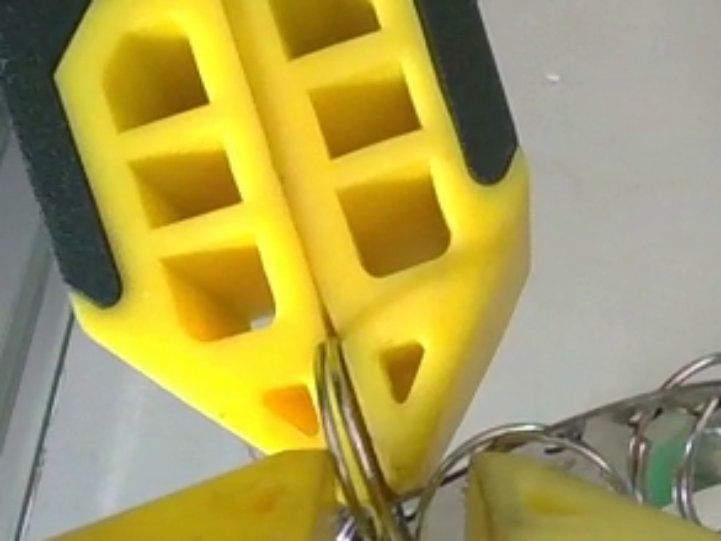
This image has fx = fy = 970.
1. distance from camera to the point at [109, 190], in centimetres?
The depth is 10.2 centimetres.
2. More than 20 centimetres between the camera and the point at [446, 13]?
no
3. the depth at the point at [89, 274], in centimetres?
Roughly 10.3 centimetres from the viewpoint.
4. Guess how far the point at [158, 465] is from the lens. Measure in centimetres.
Its depth is about 29.9 centimetres.
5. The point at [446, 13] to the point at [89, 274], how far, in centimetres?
4.6 centimetres
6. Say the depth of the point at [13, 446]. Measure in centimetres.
The point at [13, 446] sits about 30.7 centimetres away.
